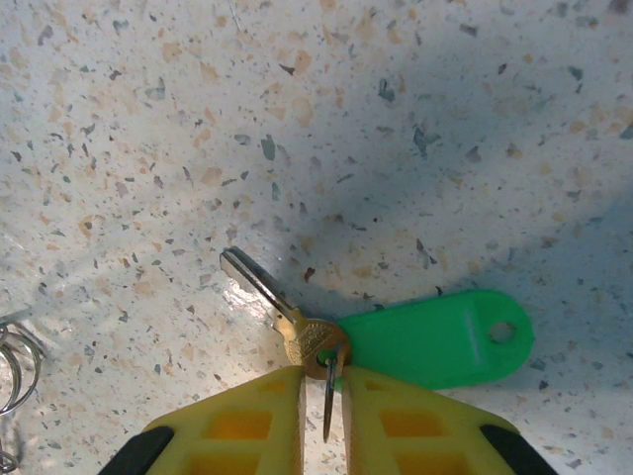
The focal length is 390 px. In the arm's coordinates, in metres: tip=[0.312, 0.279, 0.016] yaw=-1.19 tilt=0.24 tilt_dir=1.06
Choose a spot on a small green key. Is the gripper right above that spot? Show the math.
Small green key: at (415, 341)
Spot straight below the gripper: (323, 384)
Error right in the image ≈ 0.021 m
Error up in the image ≈ 0.012 m
Image right, in the arm's axes = (cos(yaw), sin(yaw)) = (cos(-1.19), sin(-1.19)) = (0.372, -0.928)
Image up, in the arm's axes = (-sin(yaw), cos(yaw)) = (0.928, 0.372)
Move = error right * image right + error up * image up = 0.021 * (0.372, -0.928) + 0.012 * (0.928, 0.372) = (0.019, -0.015) m
Goal = tip + move = (0.312, 0.279) + (0.019, -0.015) = (0.331, 0.264) m
Distance to move = sqrt(0.019^2 + (-0.015)^2) = 0.024 m
Lined up (within 0.02 m)? 0.024 >= 0.02, so no
